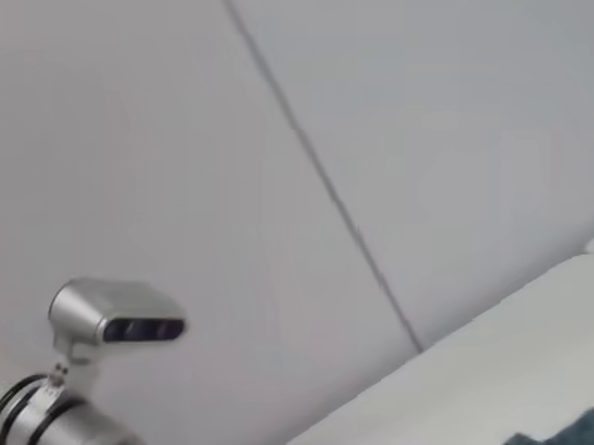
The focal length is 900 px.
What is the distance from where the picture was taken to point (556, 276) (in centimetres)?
88.7

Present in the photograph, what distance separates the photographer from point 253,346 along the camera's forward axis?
0.861 meters

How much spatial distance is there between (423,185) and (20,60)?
394 mm

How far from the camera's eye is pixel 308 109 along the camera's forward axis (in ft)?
2.822

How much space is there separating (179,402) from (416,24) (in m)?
0.429

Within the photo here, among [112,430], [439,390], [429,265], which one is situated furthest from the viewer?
[429,265]

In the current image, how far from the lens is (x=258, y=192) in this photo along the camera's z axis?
85.3 centimetres

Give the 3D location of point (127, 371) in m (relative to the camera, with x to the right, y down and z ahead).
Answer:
(-0.155, 0.136, 0.834)

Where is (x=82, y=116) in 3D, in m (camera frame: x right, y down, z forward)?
(-0.191, -0.094, 0.809)

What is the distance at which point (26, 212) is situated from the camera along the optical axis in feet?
2.631

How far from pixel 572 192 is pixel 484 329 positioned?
0.623 feet

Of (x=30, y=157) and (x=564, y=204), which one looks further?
(x=564, y=204)

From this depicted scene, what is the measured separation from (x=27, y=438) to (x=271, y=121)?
40.8 cm

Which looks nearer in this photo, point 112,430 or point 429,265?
point 112,430

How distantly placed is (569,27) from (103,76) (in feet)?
1.545

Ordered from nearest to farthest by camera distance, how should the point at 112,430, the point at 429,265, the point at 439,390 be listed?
the point at 112,430 < the point at 439,390 < the point at 429,265

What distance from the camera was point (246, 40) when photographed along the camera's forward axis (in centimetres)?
84.1

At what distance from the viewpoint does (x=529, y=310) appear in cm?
83.5

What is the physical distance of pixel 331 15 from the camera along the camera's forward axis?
860mm

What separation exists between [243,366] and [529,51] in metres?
0.427

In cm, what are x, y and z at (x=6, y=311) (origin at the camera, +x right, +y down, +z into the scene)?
(-25.4, 7.8, 80.4)

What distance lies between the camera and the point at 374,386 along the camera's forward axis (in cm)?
87.0
